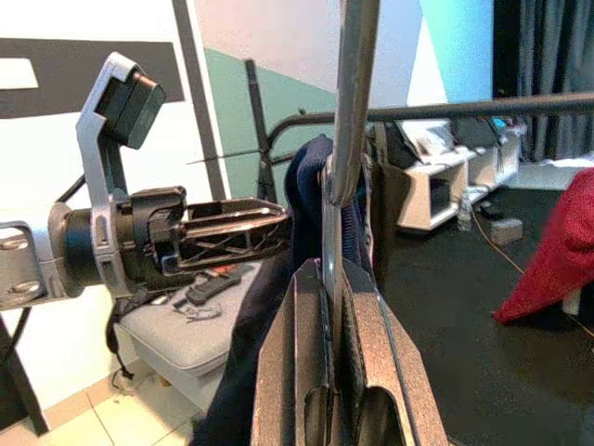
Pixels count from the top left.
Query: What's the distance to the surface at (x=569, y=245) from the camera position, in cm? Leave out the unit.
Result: 109.2
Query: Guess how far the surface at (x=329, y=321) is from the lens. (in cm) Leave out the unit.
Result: 7.9
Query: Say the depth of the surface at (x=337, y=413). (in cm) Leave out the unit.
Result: 7.1
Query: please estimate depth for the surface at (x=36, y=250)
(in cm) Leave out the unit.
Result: 19.2
